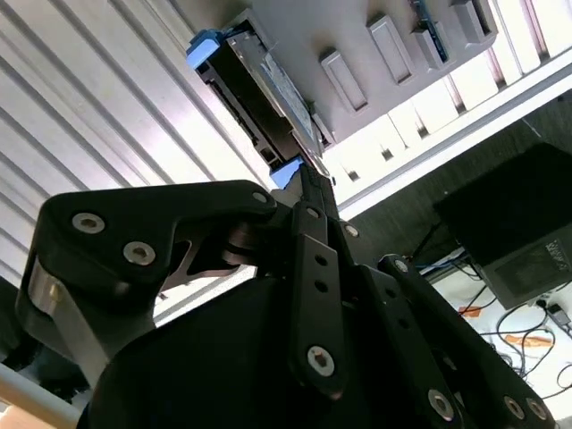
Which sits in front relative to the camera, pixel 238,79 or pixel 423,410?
pixel 423,410
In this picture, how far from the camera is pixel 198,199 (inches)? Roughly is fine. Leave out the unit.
4
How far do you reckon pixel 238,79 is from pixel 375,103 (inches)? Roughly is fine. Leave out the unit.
7
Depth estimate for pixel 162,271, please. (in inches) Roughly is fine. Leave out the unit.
3
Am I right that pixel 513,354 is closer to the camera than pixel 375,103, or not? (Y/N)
N
